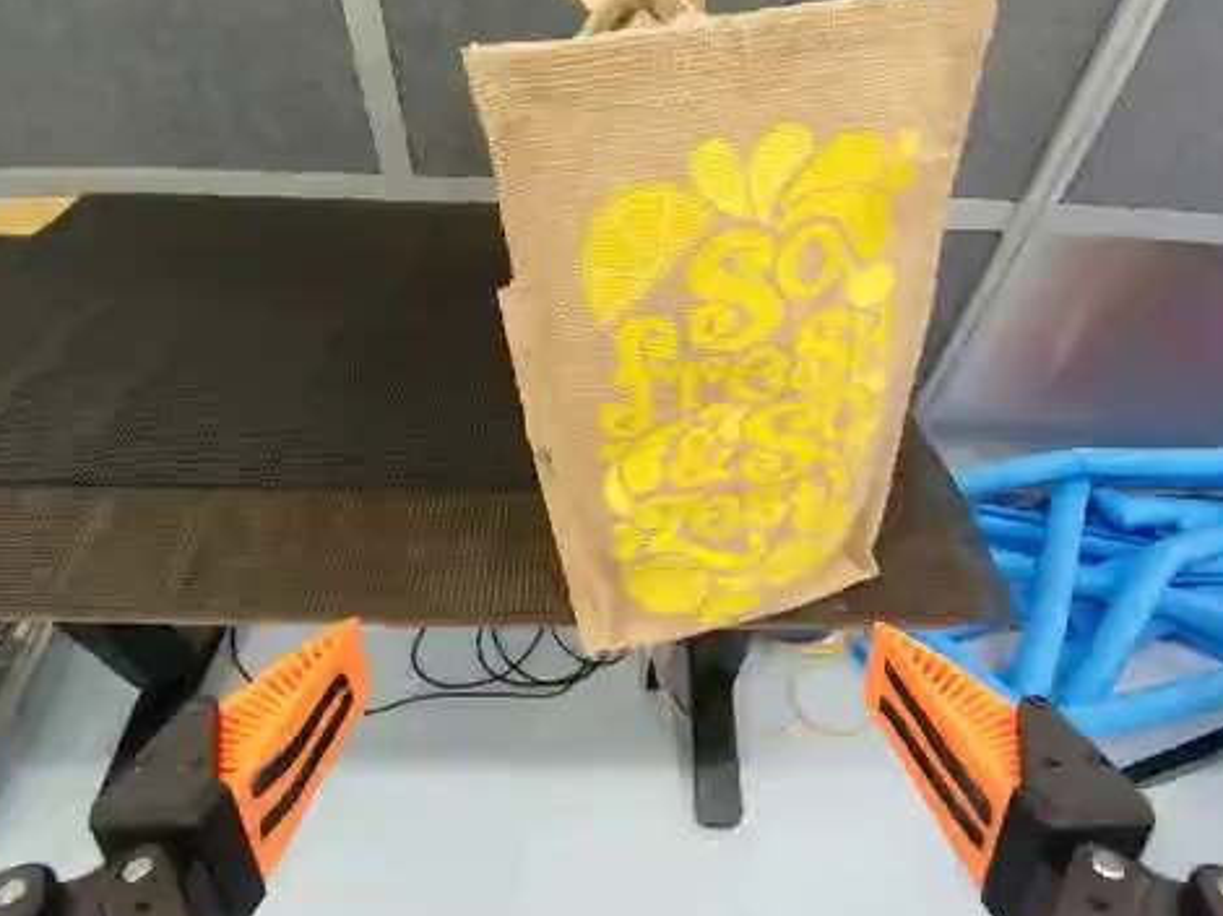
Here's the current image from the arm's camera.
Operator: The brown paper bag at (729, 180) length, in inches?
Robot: 12.6 inches
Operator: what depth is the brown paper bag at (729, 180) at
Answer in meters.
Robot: 0.248 meters
